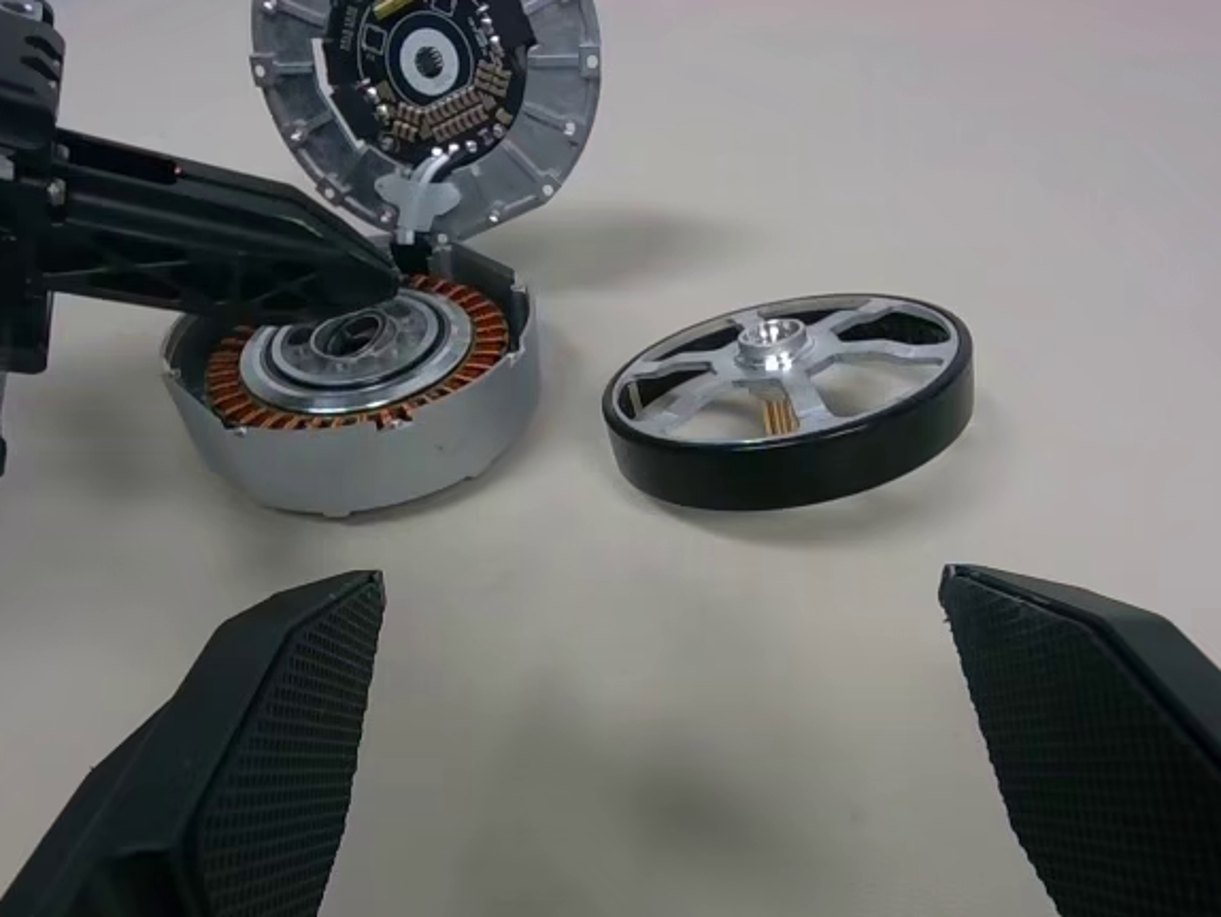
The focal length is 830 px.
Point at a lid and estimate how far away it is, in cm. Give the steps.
Pixel: (435, 113)
Edges: (275, 119), (592, 119)
Size in the image = 592 - 275 = 317 px
Real size ≈ 8.6 cm
Distance = focal length × real size / size in the image = 830 × 8.6 / 317 = 22.5 cm
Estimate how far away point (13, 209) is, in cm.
14.8
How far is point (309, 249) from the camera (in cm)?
18.1
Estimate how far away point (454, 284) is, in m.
0.233
